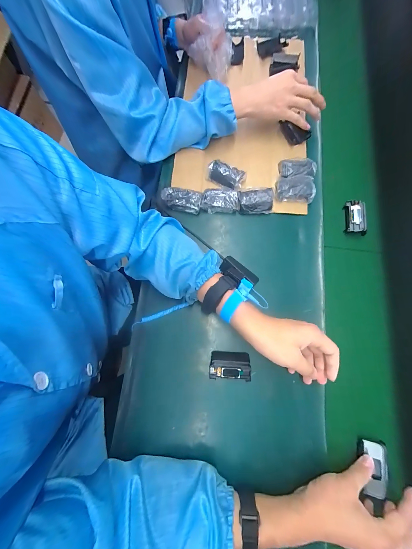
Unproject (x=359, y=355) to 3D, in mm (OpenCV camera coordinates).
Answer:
(337, 177, 472)

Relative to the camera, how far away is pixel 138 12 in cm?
43.1

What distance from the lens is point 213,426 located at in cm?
38.4

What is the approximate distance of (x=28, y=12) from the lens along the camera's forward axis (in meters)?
0.361

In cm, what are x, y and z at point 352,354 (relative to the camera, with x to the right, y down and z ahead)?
(32.3, 17.7, 47.6)

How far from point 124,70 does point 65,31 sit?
8.9cm

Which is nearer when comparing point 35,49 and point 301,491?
point 301,491

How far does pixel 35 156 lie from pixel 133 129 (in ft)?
0.986

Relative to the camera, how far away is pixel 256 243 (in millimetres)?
451

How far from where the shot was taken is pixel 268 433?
14.64 inches

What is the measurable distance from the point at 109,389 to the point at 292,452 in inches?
15.93

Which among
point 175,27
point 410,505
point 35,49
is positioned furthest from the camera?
point 175,27

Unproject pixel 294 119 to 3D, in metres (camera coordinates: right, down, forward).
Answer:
(0.183, -0.321, 0.447)

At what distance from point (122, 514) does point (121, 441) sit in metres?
0.100

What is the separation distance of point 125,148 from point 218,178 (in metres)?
0.224

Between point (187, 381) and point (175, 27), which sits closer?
point (187, 381)

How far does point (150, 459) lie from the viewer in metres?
0.342

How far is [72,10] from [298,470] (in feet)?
2.557

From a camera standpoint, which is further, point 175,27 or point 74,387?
point 175,27

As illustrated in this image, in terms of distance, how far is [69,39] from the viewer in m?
0.341

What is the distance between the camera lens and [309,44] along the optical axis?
60.7cm

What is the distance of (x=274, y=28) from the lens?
57.3 centimetres

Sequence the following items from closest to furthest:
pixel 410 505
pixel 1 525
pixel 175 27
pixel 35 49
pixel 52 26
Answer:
pixel 1 525, pixel 410 505, pixel 52 26, pixel 35 49, pixel 175 27
